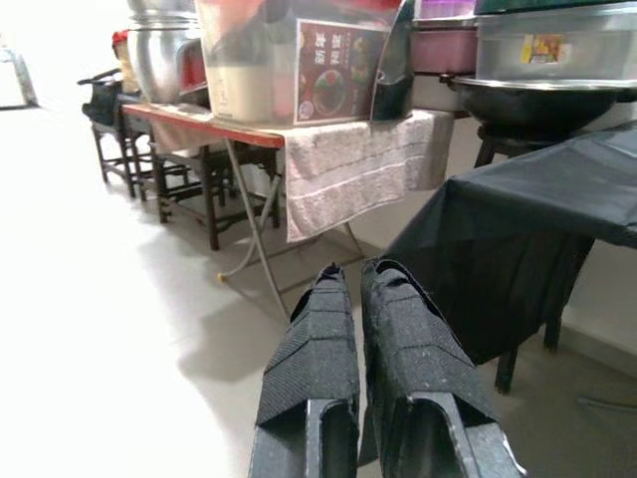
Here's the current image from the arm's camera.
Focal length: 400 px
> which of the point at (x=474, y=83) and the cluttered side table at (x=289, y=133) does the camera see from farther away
Looks like the point at (x=474, y=83).
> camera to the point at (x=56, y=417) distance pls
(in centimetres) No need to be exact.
Close to 107 centimetres.
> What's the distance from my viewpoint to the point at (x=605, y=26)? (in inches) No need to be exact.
Somewhere near 32 inches.
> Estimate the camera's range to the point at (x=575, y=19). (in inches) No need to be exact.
It's roughly 33 inches from the lens.
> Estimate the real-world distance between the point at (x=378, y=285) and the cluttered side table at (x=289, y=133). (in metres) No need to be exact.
About 0.76 metres apart.
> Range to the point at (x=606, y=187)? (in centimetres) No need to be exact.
I'd say 50 centimetres.
